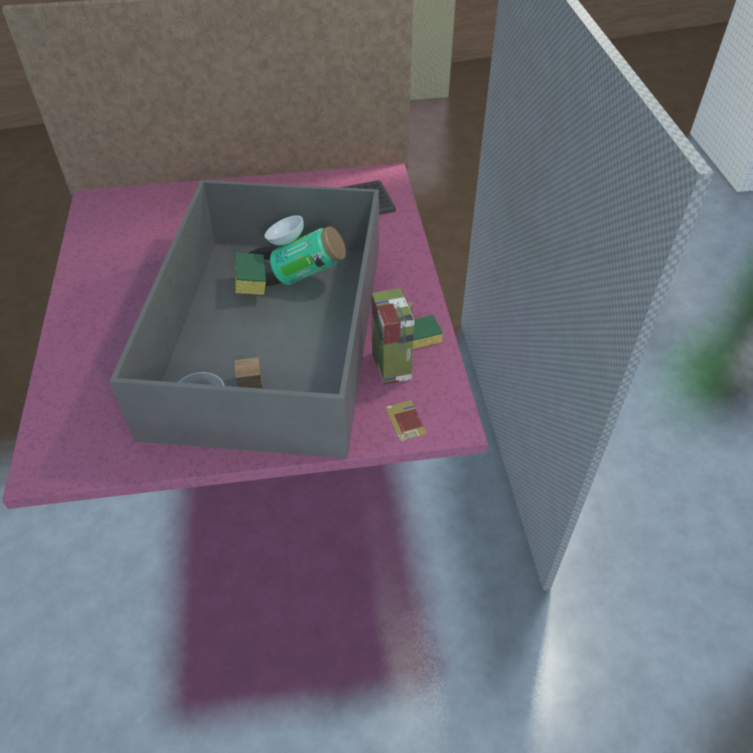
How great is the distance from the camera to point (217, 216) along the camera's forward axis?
66.63 inches

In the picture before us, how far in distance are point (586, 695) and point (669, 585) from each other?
377 millimetres

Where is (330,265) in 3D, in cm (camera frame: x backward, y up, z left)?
(-156.1, 23.7, 9.9)

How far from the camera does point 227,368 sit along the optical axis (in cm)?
148.1

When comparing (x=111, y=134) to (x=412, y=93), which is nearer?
(x=111, y=134)

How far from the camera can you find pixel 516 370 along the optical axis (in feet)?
6.209

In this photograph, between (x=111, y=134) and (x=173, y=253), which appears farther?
(x=111, y=134)

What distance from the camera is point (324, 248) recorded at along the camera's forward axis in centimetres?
152.7

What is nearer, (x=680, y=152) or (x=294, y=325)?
(x=680, y=152)

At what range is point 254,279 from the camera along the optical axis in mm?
1553

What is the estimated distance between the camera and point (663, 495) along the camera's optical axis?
204.8cm

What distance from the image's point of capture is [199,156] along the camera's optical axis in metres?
1.878

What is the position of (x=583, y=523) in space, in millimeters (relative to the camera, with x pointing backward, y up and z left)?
(-1989, -400, -562)

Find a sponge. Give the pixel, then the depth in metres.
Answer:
(249, 273), 1.563 metres

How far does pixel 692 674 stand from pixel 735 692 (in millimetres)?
97

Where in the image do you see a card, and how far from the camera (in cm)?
[406,420], 139.4 cm

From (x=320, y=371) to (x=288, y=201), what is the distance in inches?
16.78

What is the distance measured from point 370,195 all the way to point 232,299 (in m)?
0.380

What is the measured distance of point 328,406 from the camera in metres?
1.228
